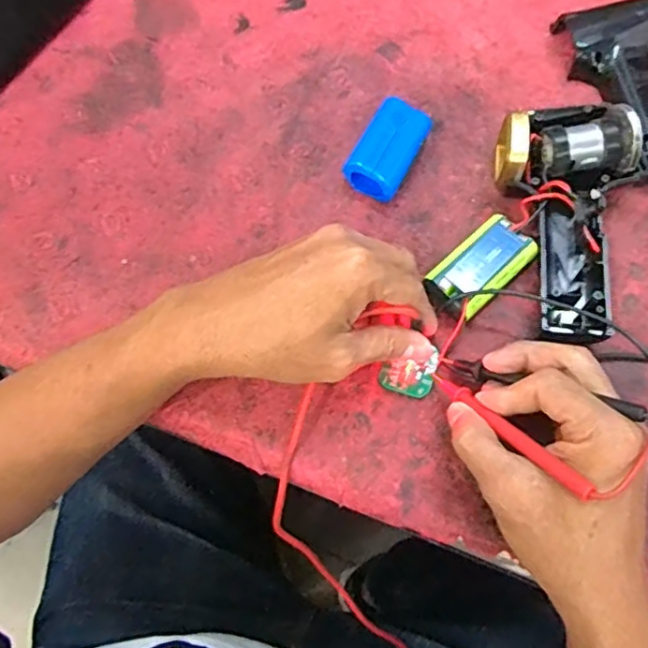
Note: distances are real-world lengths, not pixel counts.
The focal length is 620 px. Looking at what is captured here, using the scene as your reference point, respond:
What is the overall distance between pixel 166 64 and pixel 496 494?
1.227ft

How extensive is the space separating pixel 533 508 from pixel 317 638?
13.28 inches

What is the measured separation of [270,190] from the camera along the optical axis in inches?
16.07

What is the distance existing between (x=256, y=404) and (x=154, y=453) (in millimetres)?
299

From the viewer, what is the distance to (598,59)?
0.431 meters

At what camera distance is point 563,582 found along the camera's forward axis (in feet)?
0.904

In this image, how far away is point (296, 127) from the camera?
42.1cm

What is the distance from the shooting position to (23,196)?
398 millimetres

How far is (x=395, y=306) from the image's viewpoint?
32.0cm

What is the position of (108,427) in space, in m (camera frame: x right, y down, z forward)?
(-0.111, 0.053, 0.320)

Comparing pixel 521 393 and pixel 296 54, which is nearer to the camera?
pixel 521 393

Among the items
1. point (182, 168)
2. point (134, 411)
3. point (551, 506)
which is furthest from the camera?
point (182, 168)

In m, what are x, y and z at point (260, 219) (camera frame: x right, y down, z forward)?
(-0.041, -0.067, 0.399)

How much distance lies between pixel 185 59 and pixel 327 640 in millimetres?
489

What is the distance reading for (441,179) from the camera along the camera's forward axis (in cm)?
41.4

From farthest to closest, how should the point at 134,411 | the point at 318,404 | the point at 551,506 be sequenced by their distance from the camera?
1. the point at 318,404
2. the point at 134,411
3. the point at 551,506

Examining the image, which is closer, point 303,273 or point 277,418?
point 303,273

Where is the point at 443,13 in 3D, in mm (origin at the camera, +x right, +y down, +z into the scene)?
(90, -235, 471)

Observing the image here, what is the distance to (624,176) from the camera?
385mm

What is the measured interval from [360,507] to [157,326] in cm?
14.7

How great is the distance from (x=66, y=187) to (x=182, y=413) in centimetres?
17.2

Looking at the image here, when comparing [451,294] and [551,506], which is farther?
[451,294]

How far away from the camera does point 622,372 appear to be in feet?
1.189
